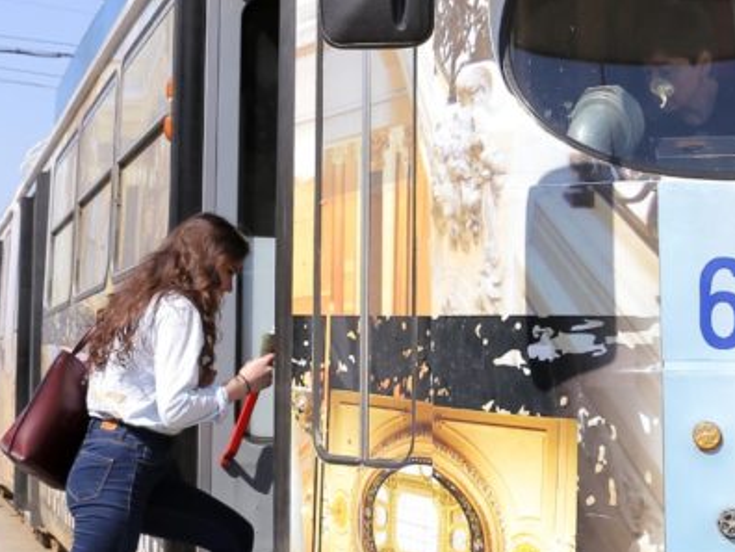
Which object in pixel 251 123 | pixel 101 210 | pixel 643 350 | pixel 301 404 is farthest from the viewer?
pixel 101 210

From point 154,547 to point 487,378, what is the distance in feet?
8.73

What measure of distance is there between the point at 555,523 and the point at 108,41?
461cm

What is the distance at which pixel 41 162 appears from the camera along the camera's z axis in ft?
34.9

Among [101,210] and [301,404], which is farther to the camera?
[101,210]

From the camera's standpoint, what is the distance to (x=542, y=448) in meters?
3.22

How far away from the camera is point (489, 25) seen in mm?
3481

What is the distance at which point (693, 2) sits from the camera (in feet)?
11.7

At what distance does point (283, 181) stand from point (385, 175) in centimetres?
51

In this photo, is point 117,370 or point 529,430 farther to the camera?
point 117,370

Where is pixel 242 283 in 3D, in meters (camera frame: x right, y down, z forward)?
(-0.49, 0.03, 5.78)

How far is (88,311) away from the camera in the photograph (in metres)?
7.32

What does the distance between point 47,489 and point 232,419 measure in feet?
16.4

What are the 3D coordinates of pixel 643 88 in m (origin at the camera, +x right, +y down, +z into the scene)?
(0.64, -0.44, 3.49)

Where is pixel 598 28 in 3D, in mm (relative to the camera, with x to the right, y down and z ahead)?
(546, -585, 3542)

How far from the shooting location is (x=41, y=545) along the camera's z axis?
1198 cm

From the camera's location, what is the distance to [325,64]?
3.98 metres

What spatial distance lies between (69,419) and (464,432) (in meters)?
1.63

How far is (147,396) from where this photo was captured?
4316mm

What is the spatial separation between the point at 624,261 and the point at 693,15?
2.35 ft

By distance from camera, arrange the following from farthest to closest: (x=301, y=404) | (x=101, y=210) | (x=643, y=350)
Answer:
(x=101, y=210), (x=301, y=404), (x=643, y=350)

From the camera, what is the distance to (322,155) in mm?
3979
